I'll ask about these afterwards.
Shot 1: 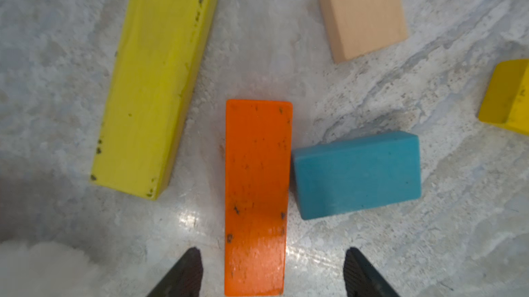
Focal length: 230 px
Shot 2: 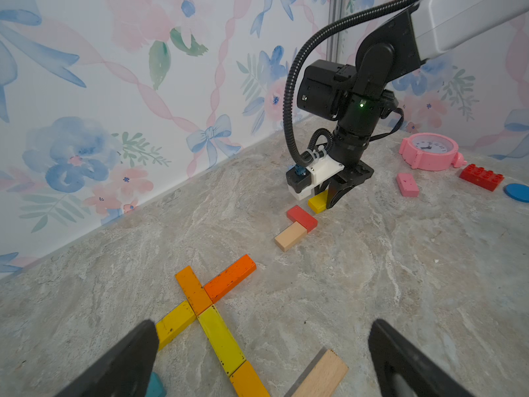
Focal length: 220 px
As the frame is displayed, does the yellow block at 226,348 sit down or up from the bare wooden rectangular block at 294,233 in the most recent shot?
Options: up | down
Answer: down
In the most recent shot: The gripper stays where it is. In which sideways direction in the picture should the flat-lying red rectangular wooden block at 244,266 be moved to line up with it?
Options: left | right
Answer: right
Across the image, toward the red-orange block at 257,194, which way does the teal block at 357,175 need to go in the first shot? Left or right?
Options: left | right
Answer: left
